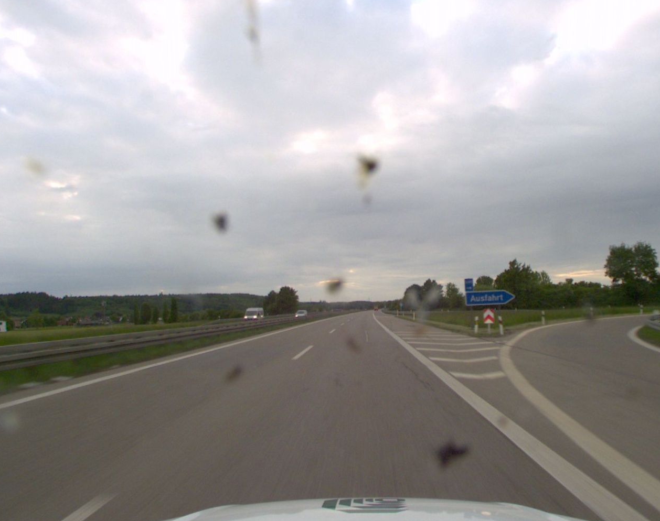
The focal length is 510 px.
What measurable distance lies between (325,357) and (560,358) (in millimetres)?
6959

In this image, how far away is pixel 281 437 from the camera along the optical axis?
231 inches

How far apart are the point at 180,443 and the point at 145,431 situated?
885 mm

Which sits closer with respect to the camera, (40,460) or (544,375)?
(40,460)

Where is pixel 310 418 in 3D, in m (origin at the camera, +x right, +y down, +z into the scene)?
(-0.26, 2.19, 6.99)

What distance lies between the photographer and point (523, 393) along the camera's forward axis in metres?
8.33

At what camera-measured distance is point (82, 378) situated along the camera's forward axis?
12.3m

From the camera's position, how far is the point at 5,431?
266 inches

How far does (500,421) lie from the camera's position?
6.45m

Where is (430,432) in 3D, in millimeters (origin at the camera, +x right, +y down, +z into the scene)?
(1217, 2058, 5911)

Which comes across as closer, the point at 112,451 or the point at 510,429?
the point at 112,451

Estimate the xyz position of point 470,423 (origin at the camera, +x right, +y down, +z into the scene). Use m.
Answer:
(1.83, 2.10, 6.36)

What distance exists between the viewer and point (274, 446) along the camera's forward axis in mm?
5621

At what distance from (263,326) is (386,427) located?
34.1m

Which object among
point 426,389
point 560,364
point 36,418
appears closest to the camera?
point 36,418

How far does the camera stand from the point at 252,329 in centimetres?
3671

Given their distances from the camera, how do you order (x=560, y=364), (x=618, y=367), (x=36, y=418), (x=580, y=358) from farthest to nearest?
(x=580, y=358) > (x=560, y=364) > (x=618, y=367) > (x=36, y=418)

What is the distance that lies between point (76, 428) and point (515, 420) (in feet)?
19.1

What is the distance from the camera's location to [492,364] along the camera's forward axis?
42.3ft

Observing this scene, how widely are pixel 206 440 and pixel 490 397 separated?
4.74 metres

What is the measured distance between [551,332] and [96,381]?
75.9 ft

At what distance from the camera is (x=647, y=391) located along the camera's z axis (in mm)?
8194

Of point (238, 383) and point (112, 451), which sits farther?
point (238, 383)
